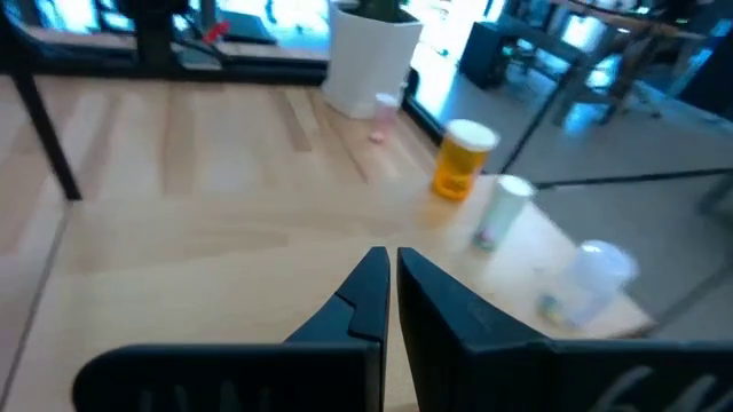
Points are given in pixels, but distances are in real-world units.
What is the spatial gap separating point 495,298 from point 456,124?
0.15m

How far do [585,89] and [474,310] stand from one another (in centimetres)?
357.7

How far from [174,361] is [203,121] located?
1.604ft

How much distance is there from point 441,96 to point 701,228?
1880 mm

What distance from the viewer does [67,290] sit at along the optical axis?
0.21 meters

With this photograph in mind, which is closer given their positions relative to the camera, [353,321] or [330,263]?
[353,321]

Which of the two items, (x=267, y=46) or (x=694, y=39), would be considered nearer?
(x=267, y=46)

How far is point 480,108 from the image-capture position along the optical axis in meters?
2.96

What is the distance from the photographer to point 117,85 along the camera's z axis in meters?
0.50

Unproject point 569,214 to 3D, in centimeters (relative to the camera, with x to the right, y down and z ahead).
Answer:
(108.9, 3.8, 197.7)

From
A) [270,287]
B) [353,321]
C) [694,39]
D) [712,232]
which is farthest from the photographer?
[694,39]

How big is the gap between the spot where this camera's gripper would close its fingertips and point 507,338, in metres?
0.05

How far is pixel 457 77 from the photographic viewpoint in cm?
348.8

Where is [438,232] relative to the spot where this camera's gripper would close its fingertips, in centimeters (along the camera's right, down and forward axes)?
(5.1, 0.3, 20.5)

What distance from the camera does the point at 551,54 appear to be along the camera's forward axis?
10.771 ft

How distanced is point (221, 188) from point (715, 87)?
4485 millimetres

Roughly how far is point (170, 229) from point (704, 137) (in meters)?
4.55

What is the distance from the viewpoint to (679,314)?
1528 millimetres

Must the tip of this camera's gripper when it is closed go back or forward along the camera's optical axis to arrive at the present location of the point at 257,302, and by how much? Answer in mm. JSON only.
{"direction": "forward", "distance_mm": 122}

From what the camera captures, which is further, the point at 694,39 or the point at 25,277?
the point at 694,39

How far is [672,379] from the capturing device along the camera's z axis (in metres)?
0.04

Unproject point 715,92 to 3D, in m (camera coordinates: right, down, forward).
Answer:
(3.116, -1.025, 3.296)

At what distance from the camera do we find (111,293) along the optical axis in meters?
0.22

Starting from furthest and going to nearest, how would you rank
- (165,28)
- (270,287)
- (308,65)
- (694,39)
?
(694,39) → (308,65) → (165,28) → (270,287)

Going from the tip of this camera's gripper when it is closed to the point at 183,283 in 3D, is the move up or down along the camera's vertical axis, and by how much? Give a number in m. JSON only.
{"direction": "down", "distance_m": 0.029}

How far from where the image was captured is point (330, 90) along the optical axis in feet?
1.84

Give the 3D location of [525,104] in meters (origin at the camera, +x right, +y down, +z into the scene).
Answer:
(1.381, -0.884, 3.206)
